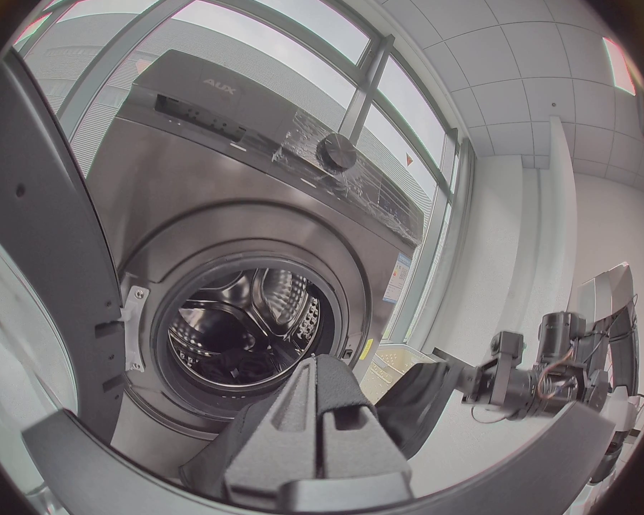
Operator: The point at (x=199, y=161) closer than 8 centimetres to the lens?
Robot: No
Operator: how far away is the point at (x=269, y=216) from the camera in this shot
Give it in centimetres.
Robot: 23.9 centimetres
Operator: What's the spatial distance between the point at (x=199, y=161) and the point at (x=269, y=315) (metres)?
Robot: 0.506 metres
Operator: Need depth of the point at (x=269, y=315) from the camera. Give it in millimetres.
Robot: 579 millimetres
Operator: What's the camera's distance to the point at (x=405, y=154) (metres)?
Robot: 1.548 metres
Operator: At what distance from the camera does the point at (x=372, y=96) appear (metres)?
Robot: 1.074 metres
